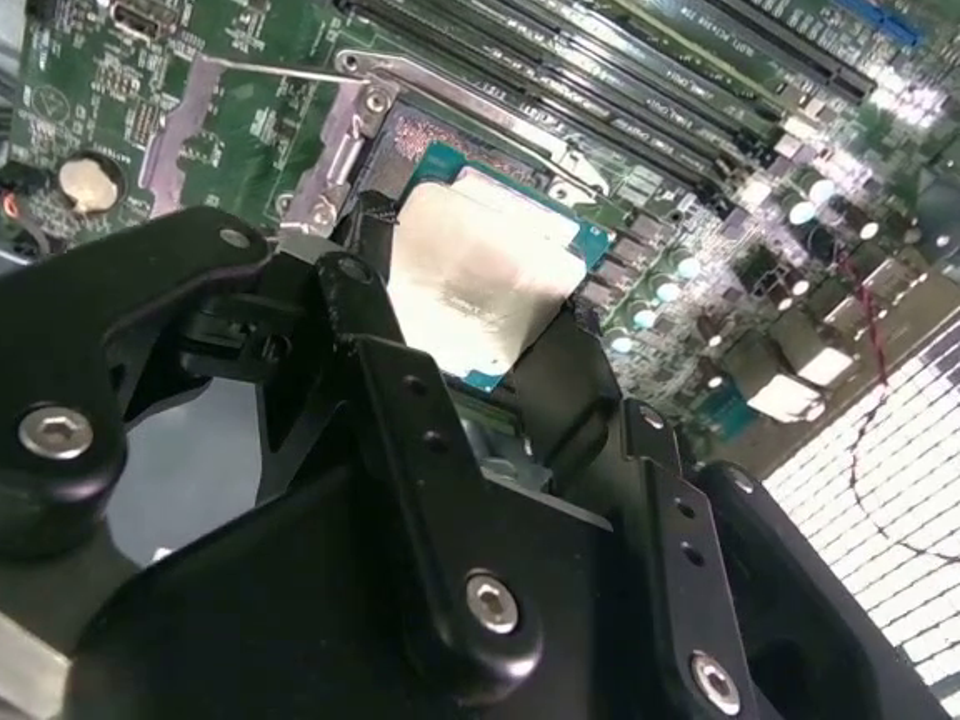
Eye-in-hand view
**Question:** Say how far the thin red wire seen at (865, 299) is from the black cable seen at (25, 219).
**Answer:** About 0.309 m.

